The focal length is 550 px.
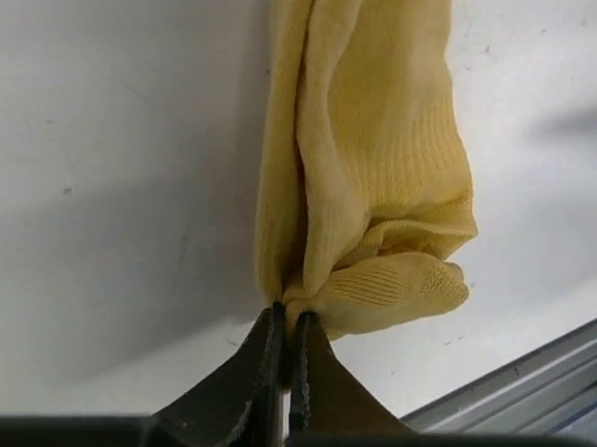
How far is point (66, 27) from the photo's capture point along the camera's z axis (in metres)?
0.11

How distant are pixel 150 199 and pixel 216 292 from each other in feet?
0.12

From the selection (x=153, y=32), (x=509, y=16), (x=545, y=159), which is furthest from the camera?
(x=545, y=159)

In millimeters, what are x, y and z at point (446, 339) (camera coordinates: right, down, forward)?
(63, 49, 228)

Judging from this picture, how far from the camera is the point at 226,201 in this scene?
0.15 m

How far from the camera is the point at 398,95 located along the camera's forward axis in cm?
14.2

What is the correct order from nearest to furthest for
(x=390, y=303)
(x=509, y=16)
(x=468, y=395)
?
(x=390, y=303), (x=509, y=16), (x=468, y=395)

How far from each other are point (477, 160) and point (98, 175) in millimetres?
124

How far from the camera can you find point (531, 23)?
174 millimetres

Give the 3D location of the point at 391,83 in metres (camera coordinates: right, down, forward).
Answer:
(0.024, -0.035, 0.139)

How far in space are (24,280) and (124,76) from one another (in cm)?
5.3

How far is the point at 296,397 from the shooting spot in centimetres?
8.8

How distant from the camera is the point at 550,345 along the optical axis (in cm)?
27.9

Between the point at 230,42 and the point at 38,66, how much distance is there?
0.04m

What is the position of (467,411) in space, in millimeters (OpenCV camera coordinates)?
(83, 92, 261)

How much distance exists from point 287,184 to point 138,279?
4.7cm

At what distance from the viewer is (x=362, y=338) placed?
19.9cm

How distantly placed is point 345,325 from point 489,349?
130 millimetres

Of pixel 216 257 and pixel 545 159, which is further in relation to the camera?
pixel 545 159

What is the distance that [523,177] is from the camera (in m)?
0.21

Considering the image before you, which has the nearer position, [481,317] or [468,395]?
[481,317]

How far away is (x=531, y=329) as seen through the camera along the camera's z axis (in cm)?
26.2

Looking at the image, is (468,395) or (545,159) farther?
(468,395)
